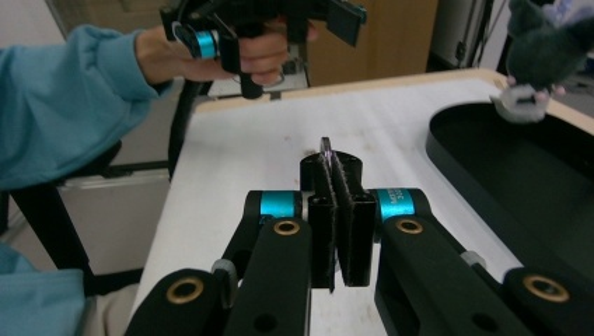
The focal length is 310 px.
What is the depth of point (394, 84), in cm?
57.7
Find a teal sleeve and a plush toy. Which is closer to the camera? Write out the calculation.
Teal sleeve: at (77, 94), depth ~ 34.1 cm
Plush toy: at (551, 45), depth ~ 29.8 cm
Compare the depths: 29.8 < 34.1
Closer to the camera: plush toy
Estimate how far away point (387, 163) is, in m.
0.36
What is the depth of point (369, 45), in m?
1.84
